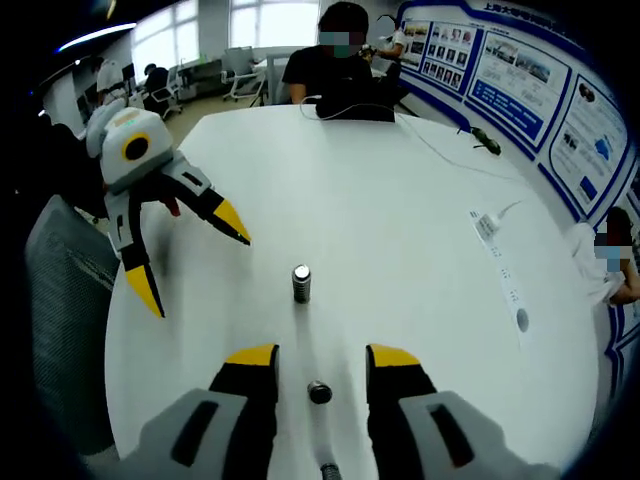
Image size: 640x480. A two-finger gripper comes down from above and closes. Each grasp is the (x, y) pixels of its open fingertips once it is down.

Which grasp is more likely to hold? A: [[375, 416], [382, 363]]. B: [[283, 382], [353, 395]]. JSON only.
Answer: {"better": "B", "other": "misses"}

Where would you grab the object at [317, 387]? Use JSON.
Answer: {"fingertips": [[294, 390], [341, 389]]}

